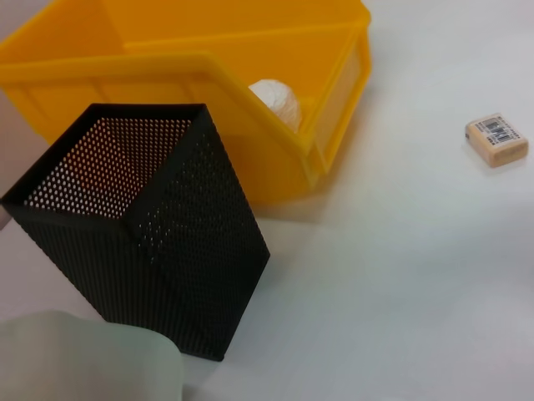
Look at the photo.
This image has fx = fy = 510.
In reality, the eraser is 3 centimeters wide.
As far as I can tell, the paper ball is 34 centimeters from the camera.
Relative to the camera, the pen holder sits at a depth of 20 centimeters.
From the viewpoint of this photo, the bin is 25 centimeters away.
